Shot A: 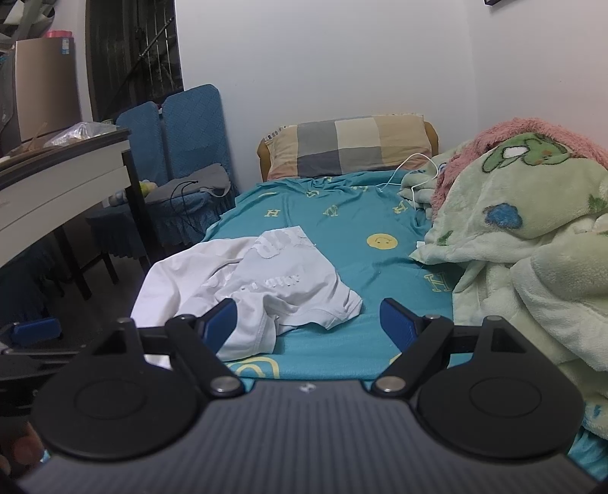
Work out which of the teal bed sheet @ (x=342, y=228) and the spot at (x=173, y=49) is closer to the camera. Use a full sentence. When the teal bed sheet @ (x=342, y=228) and the spot at (x=173, y=49) are compared by distance to the camera, the closer is the teal bed sheet @ (x=342, y=228).
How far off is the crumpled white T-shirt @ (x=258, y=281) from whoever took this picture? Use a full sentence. The range from the camera to the crumpled white T-shirt @ (x=258, y=281) is 16 inches.
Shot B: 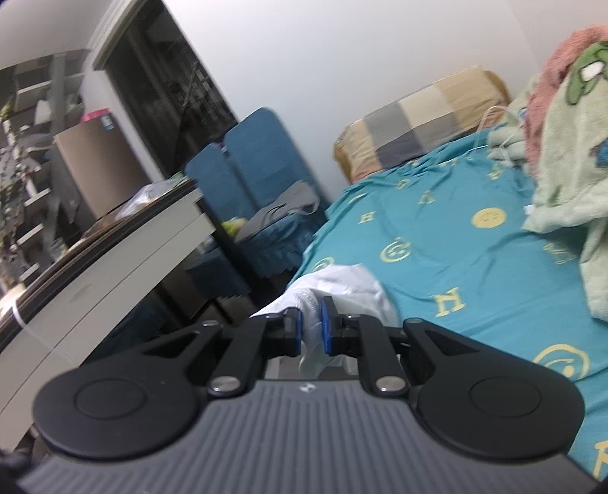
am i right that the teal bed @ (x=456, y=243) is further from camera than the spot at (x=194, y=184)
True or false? False
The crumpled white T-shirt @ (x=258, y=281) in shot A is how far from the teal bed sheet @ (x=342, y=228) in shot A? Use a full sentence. The teal bed sheet @ (x=342, y=228) in shot A and the crumpled white T-shirt @ (x=258, y=281) in shot A sit about 13 inches from each other.
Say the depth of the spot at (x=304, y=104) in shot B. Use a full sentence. Relative to the camera, the spot at (x=304, y=104) in shot B sits at a depth of 51 inches.
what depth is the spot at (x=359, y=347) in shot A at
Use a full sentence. Relative to the camera, the spot at (x=359, y=347) in shot A sits at a depth of 14 inches.
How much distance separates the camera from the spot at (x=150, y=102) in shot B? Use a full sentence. The distance between the lens and the spot at (x=150, y=102) in shot B is 66 inches.
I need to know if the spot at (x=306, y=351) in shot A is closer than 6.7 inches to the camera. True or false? False
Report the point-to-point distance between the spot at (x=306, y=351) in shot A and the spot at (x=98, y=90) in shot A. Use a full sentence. A straight line from the spot at (x=306, y=351) in shot A to the spot at (x=98, y=90) in shot A would be 89 inches long.
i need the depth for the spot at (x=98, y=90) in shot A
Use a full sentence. Relative to the camera, the spot at (x=98, y=90) in shot A sits at a depth of 57 inches.
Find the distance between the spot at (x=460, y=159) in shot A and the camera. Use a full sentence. The spot at (x=460, y=159) in shot A is at a depth of 24 inches.
